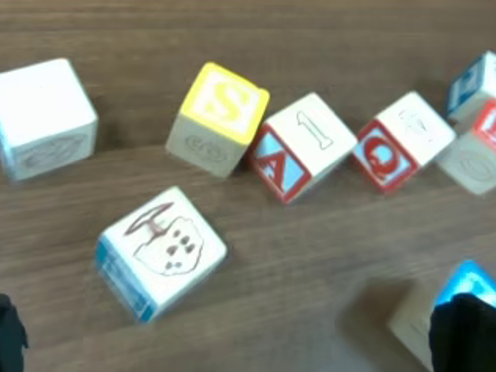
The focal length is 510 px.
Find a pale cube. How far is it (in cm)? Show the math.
Position in the image: (40, 110)
Endpoints: (24, 67), (57, 167)
Size in pixels = √((57 − 24)² + (167 − 67)²) = 105 px
Physical size ≈ 3.9 cm
Distance = focal length × physical size / size in pixels = 510 × 3.9 / 105 = 18.9 cm
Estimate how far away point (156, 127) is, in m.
0.225
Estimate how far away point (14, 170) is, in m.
0.183
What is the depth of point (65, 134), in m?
0.179
